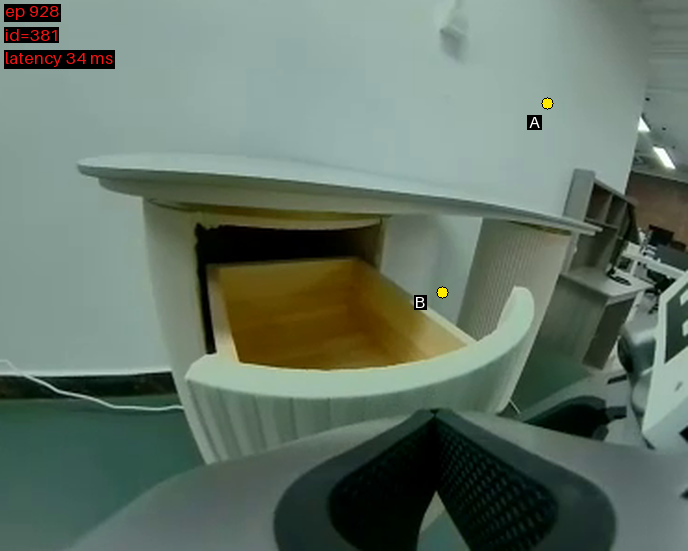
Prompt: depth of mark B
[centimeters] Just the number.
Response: 109.8

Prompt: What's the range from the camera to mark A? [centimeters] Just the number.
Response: 90.8

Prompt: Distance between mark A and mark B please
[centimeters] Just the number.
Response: 100.2

